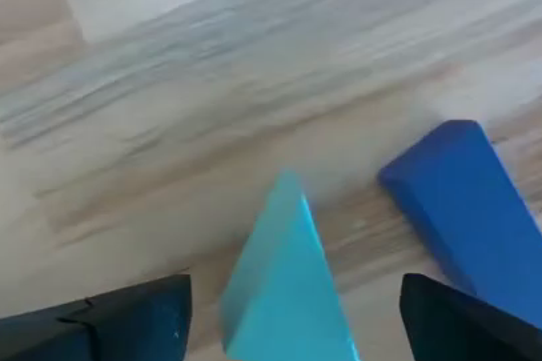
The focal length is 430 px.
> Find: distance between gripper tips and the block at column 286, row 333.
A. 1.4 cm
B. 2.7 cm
A
